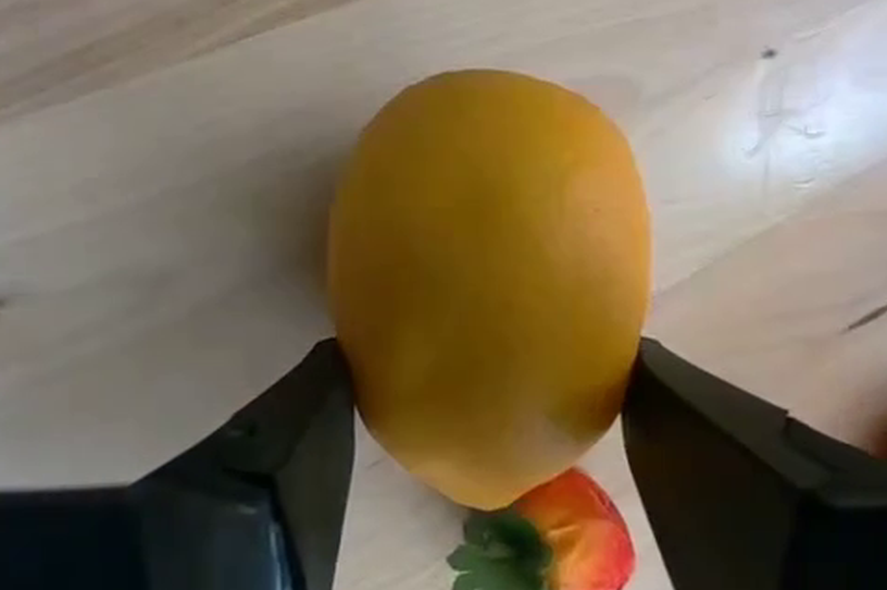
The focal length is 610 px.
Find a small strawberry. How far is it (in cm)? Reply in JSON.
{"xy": [562, 537], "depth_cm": 12.3}
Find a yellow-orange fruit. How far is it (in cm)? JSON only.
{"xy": [491, 274], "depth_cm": 8.3}
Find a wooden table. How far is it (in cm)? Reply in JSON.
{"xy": [52, 258], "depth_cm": 11.8}
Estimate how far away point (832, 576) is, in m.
0.06
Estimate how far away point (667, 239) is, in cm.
16.4
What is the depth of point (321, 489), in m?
0.08
